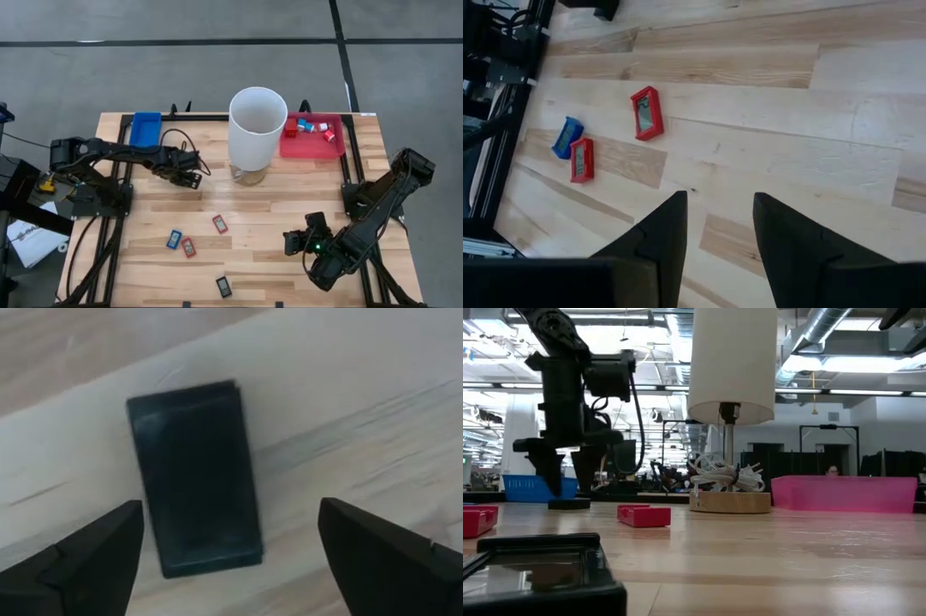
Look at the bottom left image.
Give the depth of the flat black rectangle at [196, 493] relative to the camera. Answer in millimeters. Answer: 114 millimeters
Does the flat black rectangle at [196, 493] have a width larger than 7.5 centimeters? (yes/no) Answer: No
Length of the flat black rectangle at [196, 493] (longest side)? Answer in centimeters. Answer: 6.1 centimeters
